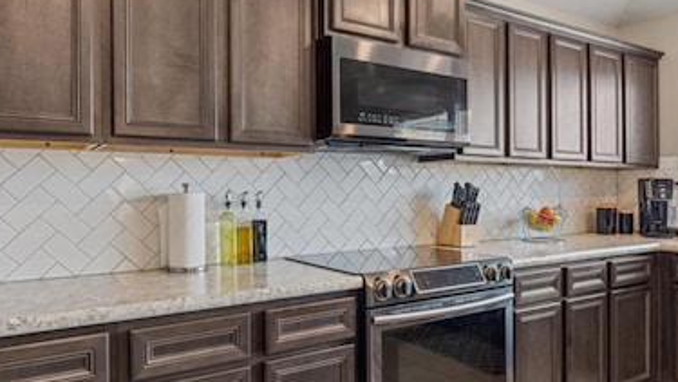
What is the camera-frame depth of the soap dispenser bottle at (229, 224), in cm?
250.8
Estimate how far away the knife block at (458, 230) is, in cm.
323.6
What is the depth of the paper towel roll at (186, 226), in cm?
227.0
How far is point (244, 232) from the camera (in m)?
2.559
